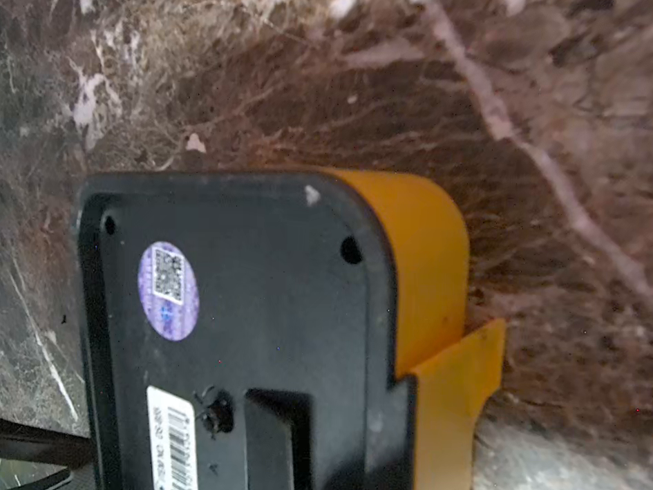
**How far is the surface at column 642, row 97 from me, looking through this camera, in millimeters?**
Approximately 89 mm.

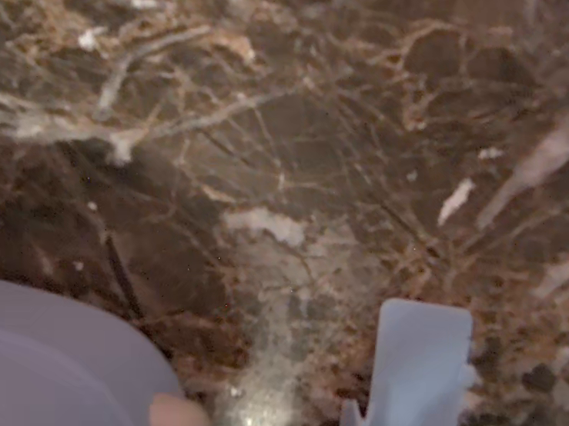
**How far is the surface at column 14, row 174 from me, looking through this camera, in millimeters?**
Approximately 109 mm.

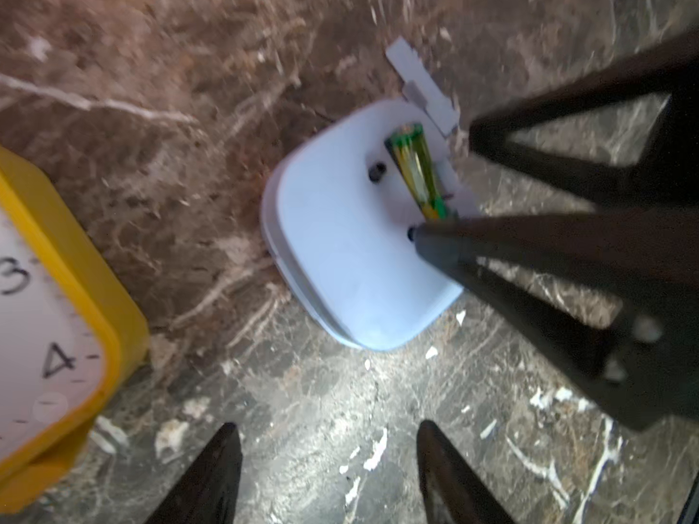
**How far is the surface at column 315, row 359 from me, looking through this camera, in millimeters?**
Approximately 163 mm.

